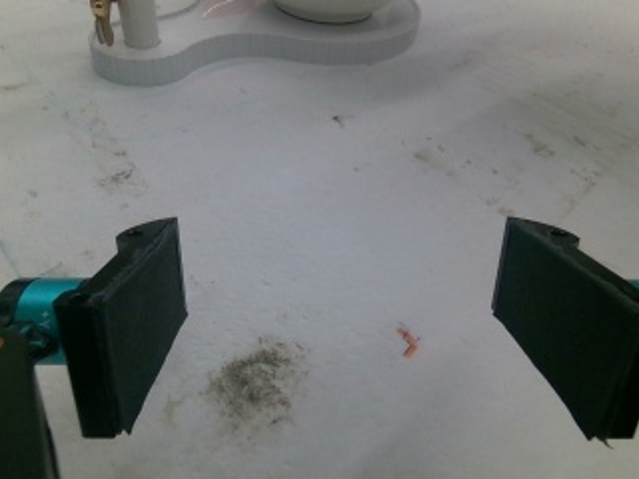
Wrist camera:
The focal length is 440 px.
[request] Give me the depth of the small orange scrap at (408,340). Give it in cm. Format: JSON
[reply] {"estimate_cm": 15}
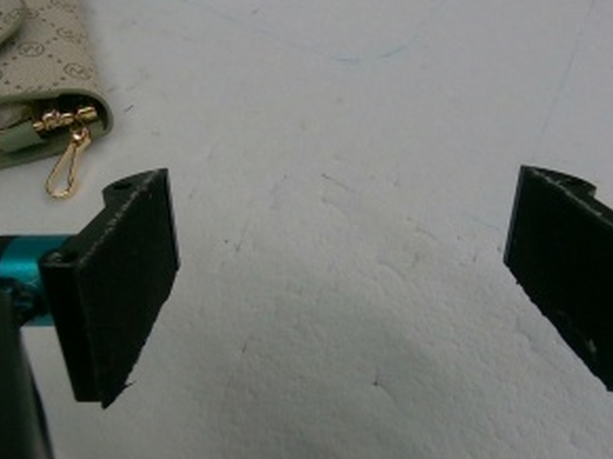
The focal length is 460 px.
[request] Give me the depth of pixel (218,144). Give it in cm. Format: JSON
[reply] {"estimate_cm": 17}
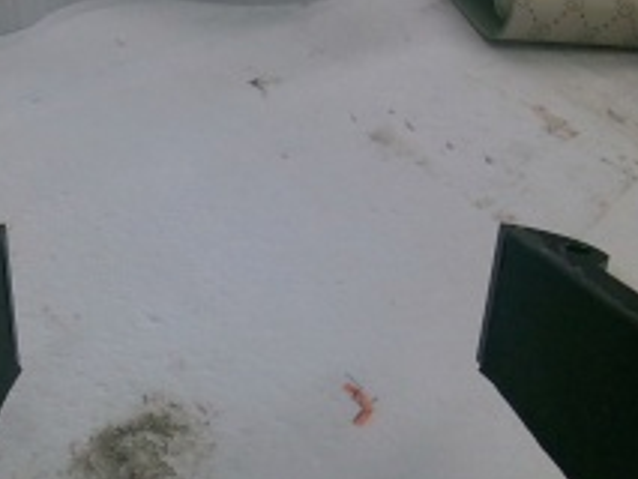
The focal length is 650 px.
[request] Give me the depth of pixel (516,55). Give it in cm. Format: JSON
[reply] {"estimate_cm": 31}
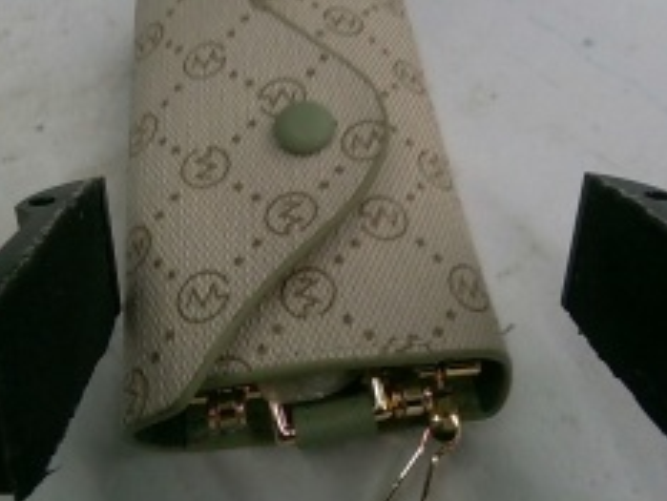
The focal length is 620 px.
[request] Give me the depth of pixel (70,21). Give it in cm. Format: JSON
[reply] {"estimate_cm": 16}
